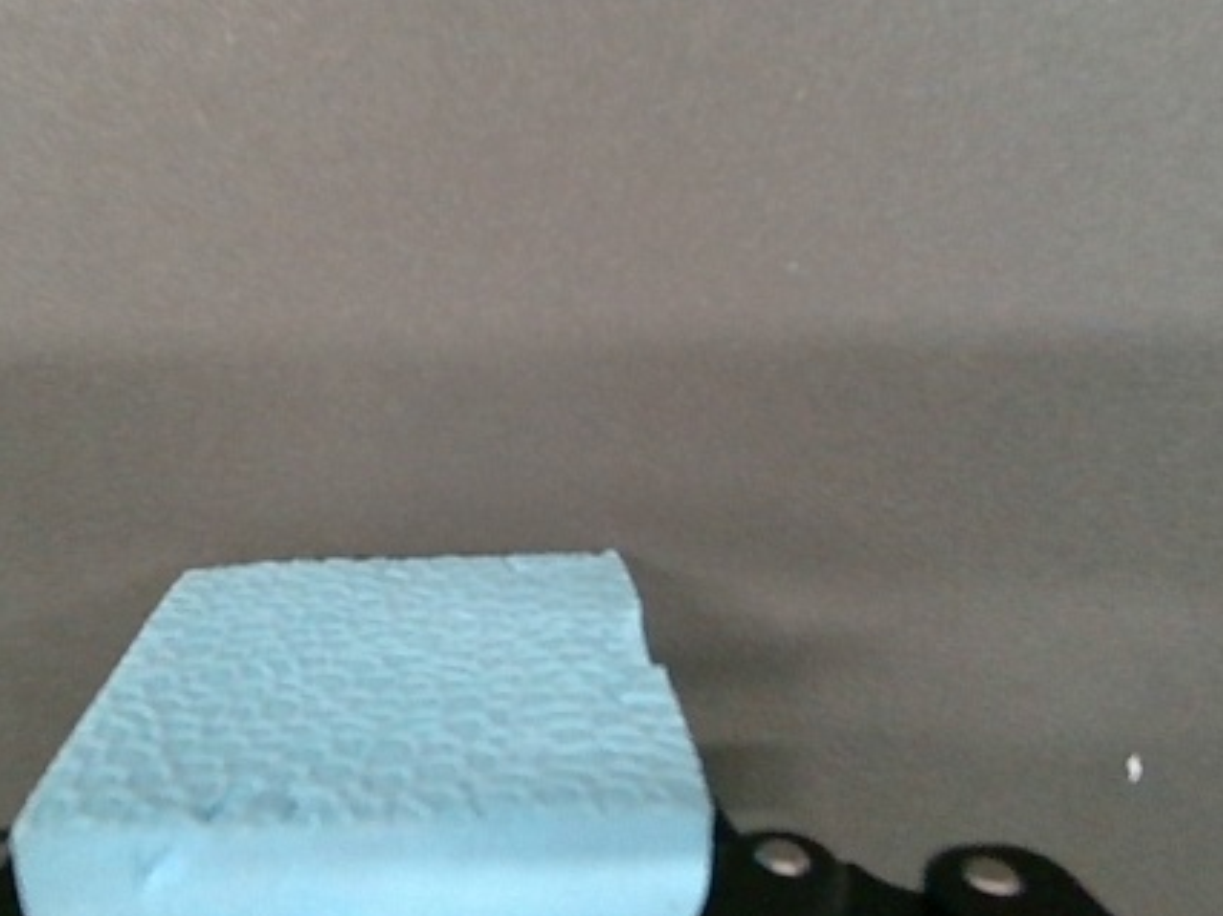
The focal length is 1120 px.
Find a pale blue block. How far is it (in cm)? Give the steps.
Location: (374, 770)
Opposite edges: (39, 783), (699, 765)
Apparent span = √((699 − 39)² + (783 − 765)²) = 660 px
Physical span ≈ 6.0 cm
Distance = focal length × physical span / apparent span = 1120 × 6.0 / 660 = 10.2 cm
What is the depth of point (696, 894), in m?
0.093
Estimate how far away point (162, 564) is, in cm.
14.9
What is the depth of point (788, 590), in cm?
14.5
